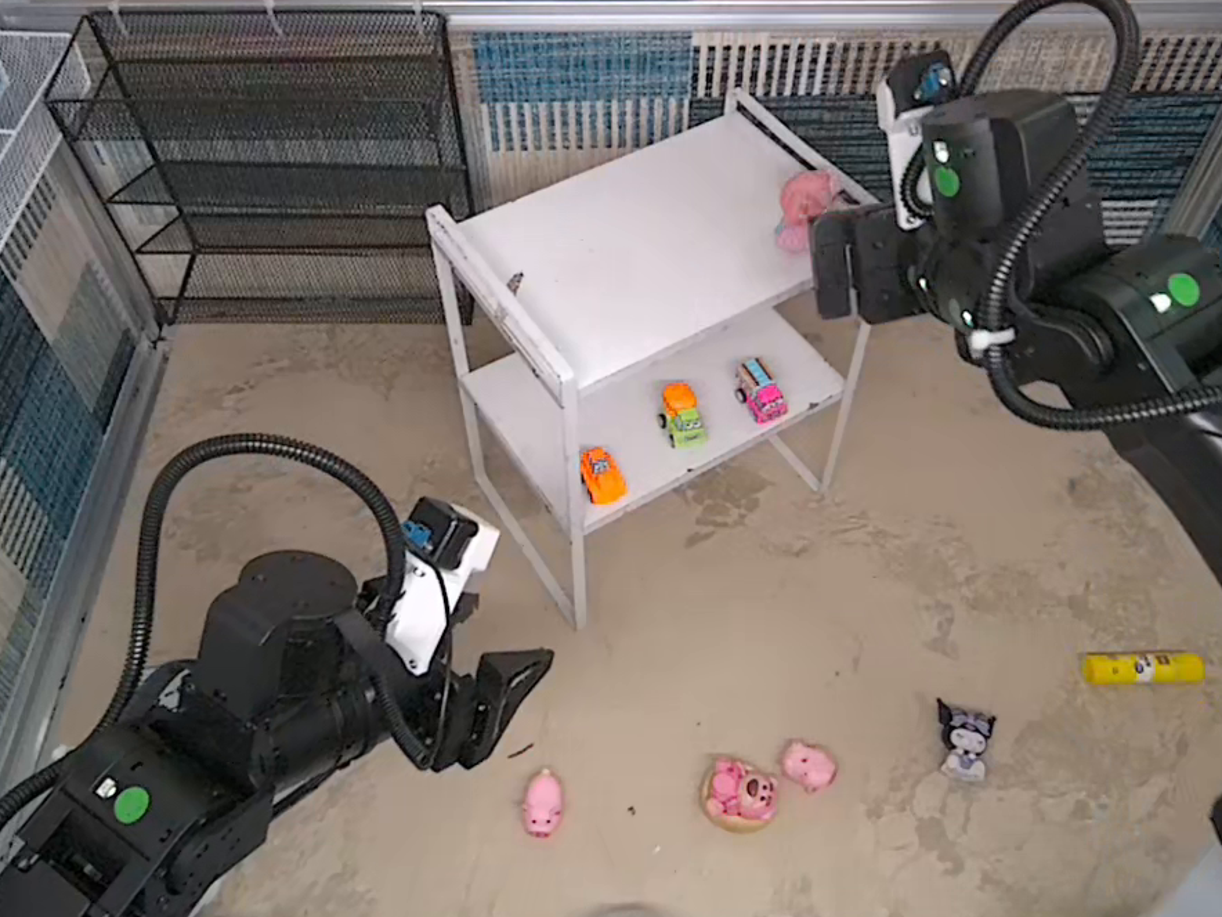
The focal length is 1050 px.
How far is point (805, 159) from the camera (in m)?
0.846
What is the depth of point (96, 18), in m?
0.941
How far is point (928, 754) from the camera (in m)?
0.892
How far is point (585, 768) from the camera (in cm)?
88.5
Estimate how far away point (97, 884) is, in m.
0.448
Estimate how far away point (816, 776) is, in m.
0.854
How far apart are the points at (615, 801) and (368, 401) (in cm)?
50.9
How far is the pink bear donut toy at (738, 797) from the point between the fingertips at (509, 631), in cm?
27.9
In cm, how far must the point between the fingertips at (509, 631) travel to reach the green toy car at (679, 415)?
27.0
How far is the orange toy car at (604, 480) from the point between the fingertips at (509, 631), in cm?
19.0
